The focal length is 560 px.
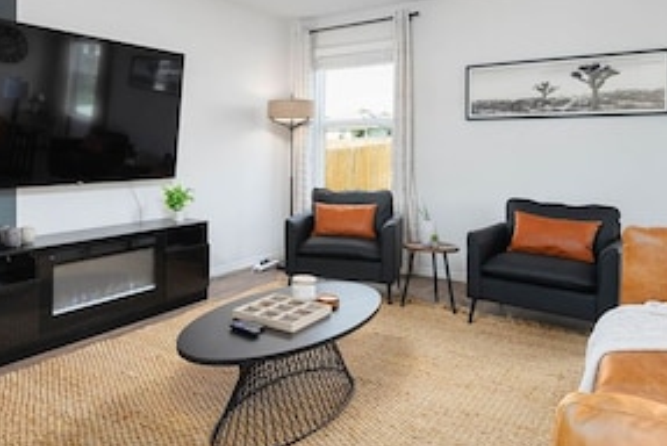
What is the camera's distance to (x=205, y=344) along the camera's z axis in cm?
218

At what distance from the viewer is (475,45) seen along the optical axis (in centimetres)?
482

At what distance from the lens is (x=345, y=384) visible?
9.15ft

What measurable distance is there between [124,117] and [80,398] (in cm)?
189

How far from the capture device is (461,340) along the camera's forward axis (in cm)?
355

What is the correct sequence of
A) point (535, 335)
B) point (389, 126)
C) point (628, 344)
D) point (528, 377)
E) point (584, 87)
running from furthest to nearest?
point (389, 126), point (584, 87), point (535, 335), point (528, 377), point (628, 344)

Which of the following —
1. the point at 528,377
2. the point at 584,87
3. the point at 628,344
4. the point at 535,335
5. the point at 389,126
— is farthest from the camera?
the point at 389,126

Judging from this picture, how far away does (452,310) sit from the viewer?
13.6 ft

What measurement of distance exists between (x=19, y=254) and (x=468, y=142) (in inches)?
142

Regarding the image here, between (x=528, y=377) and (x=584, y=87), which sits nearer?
(x=528, y=377)

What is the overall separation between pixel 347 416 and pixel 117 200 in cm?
232

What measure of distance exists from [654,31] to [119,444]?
434cm

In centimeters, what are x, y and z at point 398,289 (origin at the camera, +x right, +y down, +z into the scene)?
(47, 48, 468)

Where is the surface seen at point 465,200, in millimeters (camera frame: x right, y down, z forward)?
(1073, -233, 4994)

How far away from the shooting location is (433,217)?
202 inches

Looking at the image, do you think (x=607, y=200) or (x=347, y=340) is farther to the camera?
(x=607, y=200)

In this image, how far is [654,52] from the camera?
4231 millimetres

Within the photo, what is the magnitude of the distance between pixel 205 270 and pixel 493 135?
2.60m

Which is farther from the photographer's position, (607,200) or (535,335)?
(607,200)

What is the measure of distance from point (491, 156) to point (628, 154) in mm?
943

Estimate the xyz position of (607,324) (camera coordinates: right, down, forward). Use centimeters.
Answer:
(106, 37, 251)

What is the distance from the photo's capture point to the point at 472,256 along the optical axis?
153 inches

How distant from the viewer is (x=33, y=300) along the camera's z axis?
290 centimetres
